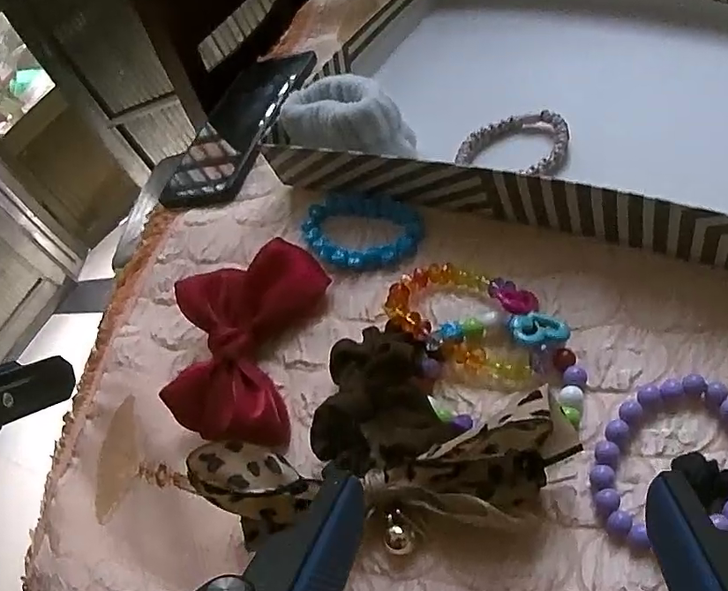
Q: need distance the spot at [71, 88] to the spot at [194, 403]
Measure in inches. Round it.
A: 47
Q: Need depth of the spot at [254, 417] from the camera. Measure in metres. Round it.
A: 0.23
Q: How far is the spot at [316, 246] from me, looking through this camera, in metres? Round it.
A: 0.29
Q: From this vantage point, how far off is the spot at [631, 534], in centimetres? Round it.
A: 15
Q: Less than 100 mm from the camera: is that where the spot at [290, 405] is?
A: No.
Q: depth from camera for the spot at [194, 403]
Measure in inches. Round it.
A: 9
